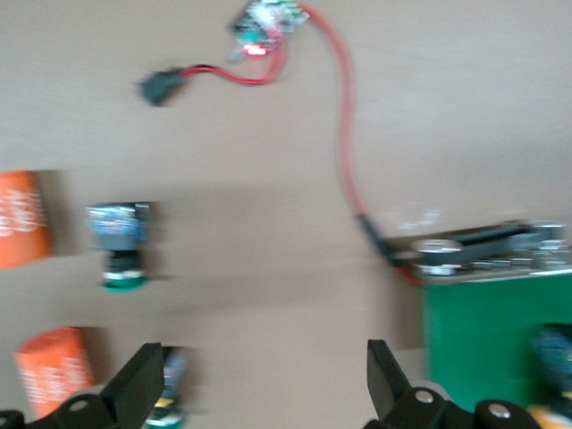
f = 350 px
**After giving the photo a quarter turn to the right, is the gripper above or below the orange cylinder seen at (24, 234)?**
below

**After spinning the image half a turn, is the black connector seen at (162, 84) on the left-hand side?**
no

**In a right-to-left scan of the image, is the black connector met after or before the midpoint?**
after

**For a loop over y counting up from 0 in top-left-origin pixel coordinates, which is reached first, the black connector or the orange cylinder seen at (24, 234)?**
the black connector

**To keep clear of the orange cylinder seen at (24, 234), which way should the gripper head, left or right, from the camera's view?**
right

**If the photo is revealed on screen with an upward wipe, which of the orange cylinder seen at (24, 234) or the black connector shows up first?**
the orange cylinder

